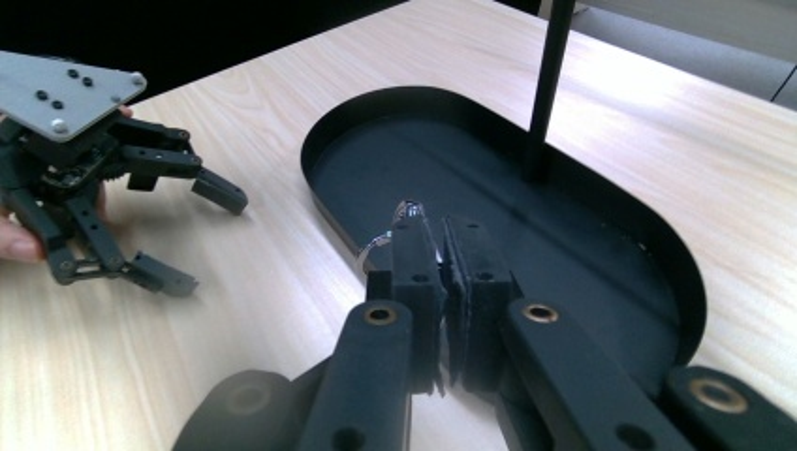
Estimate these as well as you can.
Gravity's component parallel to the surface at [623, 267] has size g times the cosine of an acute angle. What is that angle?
89°
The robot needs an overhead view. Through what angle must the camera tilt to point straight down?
41°
